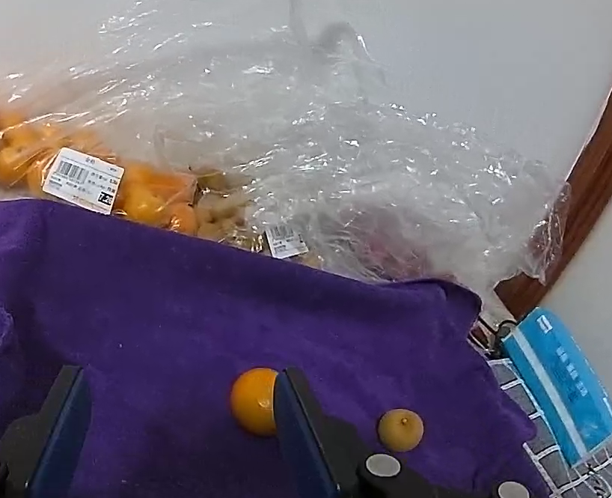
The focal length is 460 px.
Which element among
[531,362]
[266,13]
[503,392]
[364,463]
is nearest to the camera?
[364,463]

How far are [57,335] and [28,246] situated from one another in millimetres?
48

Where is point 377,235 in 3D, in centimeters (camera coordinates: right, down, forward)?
(6.0, -1.1, 38.1)

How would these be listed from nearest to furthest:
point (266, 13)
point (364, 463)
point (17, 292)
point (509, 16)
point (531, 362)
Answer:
point (364, 463) < point (17, 292) < point (266, 13) < point (531, 362) < point (509, 16)

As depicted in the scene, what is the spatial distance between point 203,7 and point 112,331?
8.90 inches

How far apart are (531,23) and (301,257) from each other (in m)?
0.424

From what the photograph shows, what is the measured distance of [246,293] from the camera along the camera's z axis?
0.302 meters

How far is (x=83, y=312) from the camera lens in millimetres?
221

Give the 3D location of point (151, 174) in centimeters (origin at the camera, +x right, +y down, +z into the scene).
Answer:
(-11.1, -5.5, 32.0)

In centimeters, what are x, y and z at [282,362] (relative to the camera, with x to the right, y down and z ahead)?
(-1.3, 7.0, 28.0)

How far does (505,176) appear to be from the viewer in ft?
0.946

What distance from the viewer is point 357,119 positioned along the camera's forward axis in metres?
0.355

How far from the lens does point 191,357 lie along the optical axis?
243 millimetres

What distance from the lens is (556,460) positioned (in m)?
0.334

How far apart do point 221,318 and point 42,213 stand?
0.416 ft

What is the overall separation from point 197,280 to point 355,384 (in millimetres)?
125

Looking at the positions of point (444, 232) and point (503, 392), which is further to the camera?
point (444, 232)

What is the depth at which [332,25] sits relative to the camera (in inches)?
15.78

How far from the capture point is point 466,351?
34.3 cm

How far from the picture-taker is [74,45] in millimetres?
273

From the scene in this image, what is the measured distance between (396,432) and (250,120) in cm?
25.0

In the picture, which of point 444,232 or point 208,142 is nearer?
point 208,142

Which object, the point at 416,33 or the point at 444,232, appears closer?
the point at 444,232
